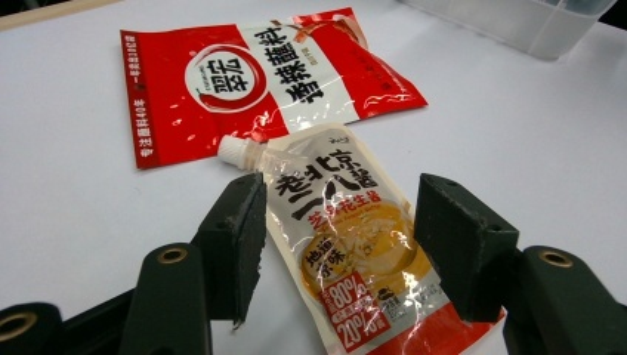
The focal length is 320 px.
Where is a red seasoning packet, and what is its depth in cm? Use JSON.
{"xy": [262, 80], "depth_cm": 26.4}
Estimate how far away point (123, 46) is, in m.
0.268
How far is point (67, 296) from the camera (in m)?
0.153
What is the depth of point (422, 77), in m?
0.302
